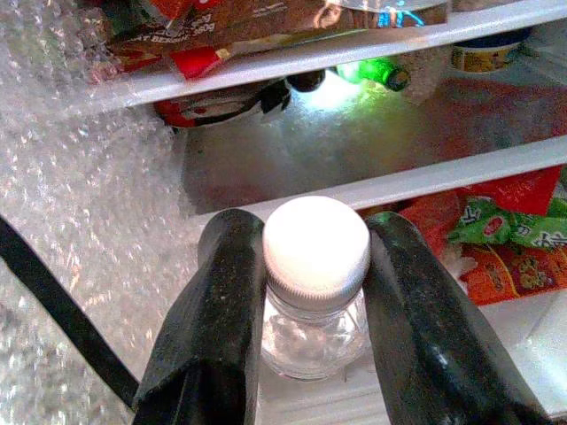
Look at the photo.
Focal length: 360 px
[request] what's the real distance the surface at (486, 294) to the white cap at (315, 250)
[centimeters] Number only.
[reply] 42.3
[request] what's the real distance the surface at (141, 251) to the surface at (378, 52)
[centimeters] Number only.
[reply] 17.2
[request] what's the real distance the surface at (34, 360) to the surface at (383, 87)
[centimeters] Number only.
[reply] 45.3
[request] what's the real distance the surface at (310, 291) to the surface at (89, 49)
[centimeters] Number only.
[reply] 17.5
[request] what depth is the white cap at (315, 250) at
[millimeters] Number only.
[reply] 84
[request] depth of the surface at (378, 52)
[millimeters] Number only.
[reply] 212
